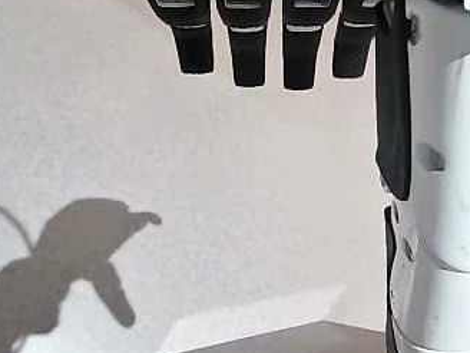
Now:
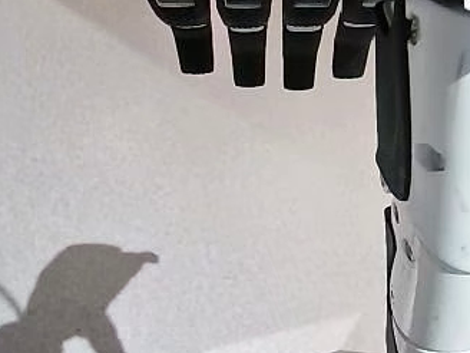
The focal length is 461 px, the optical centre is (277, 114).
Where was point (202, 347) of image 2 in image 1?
[184, 313]
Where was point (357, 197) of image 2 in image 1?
[348, 170]
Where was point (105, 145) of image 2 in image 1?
[92, 106]
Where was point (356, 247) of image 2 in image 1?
[345, 220]
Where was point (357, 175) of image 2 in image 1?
[351, 148]
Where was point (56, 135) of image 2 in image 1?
[42, 93]
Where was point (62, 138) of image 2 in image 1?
[47, 97]
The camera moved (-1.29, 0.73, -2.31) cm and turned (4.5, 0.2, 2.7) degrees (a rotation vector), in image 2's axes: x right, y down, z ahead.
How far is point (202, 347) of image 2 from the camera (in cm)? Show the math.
Match in image 1: (184, 313)
Lens distortion: small
With the camera's turn undone = (184, 313) rotated by (-4.5, -0.2, -2.7) degrees = (189, 362)
Shift in y = 362 − 347 = 15 px
Pixels from centre = 362 − 114 = 248 px
Depth = (focal length × move down − pixels from centre × move ahead) / shift = (461 × 0.73 − 248 × (-2.31)) / 15 = (336.53 − (-572.88)) / 15 = 909.41 / 15 = 60.6 cm
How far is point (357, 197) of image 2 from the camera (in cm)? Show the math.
Match in image 1: (348, 170)
Lens distortion: small
With the camera's turn undone = (348, 170) rotated by (-4.5, -0.2, -2.7) degrees = (351, 204)
Shift in y = 204 − 197 = 7 px, too small to triangulate
Depth ≈ 85.3 cm
